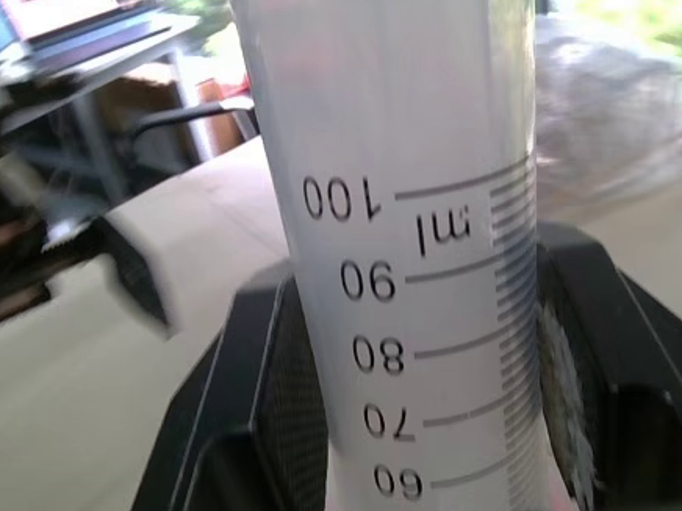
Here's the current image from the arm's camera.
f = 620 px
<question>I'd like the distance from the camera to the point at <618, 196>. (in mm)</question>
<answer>Looks like 494 mm.</answer>
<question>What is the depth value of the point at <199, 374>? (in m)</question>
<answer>I'd estimate 0.072 m.</answer>
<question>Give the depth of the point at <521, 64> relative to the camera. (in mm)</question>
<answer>It's about 71 mm away.</answer>
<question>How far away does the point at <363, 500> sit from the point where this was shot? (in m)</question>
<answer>Maybe 0.093 m.</answer>
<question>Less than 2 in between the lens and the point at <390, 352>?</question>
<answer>No</answer>
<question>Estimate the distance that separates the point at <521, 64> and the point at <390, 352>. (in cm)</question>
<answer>Just about 3.8 cm.</answer>
